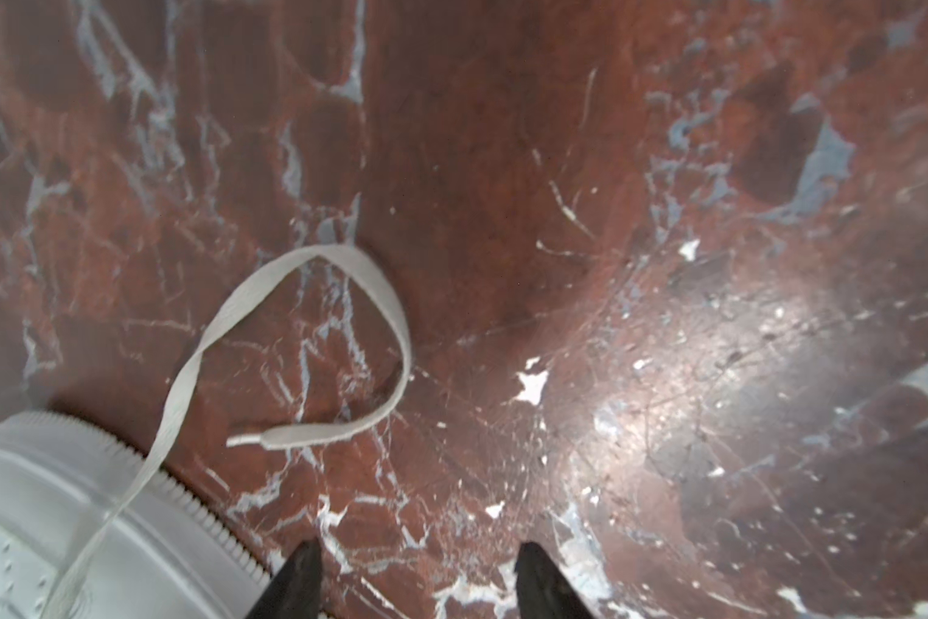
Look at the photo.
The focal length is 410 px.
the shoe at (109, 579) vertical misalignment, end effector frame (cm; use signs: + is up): -6.9
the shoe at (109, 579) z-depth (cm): 16.2
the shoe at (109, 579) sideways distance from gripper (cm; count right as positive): -11.8
